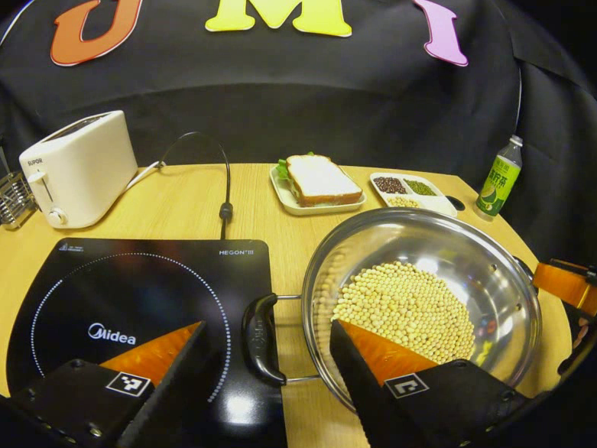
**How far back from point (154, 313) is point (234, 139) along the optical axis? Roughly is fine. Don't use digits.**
Three hundred fifty-eight millimetres.

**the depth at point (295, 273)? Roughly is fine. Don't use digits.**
Two hundred sixty-five millimetres.

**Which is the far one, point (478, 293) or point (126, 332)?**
Point (478, 293).

